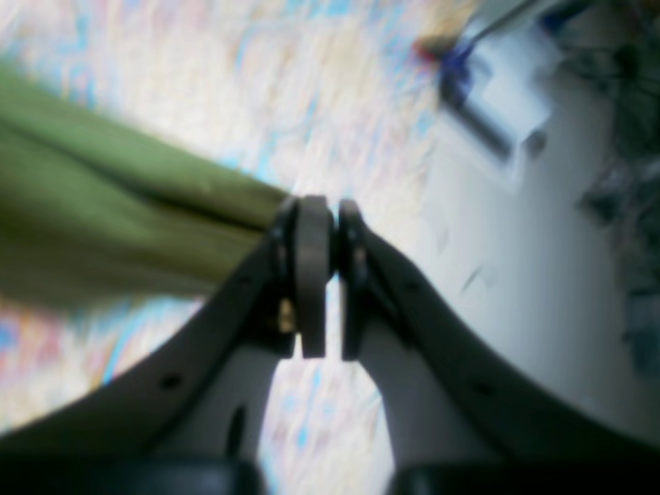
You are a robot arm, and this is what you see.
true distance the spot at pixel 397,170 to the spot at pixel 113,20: 29.0 cm.
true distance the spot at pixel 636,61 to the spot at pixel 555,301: 89.4 cm.
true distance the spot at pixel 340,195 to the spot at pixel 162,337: 20.4 cm.
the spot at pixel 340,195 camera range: 37.3 cm.
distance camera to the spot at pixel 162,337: 26.4 cm.
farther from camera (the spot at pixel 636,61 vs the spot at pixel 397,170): The spot at pixel 636,61.
